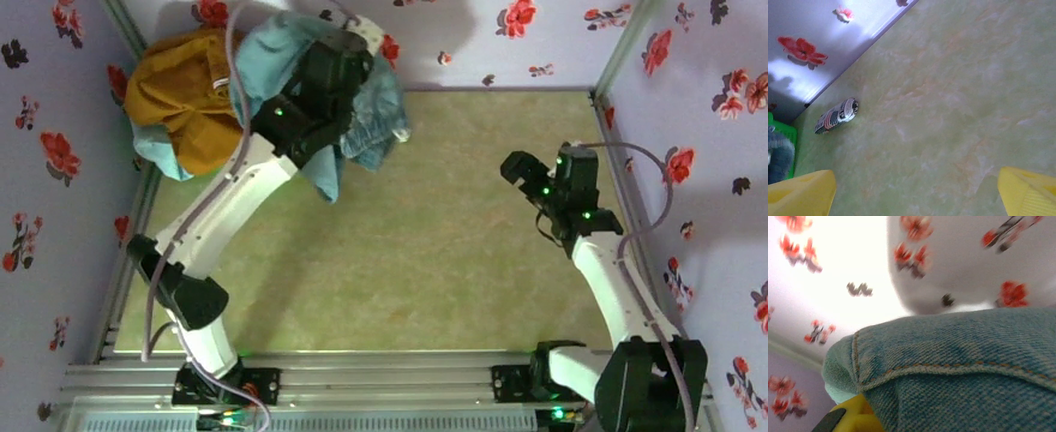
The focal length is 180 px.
The camera is separated from the point at (1028, 140) by 21.9 cm.
The small patterned packet seen at (836, 116) appears at a camera distance of 41.9 cm.
Of the two, the green basket seen at (790, 133) and the point at (917, 176), the one nearest the camera is the point at (917, 176).
The small patterned packet seen at (836, 116) and the green basket seen at (790, 133) are 27.2 cm apart.
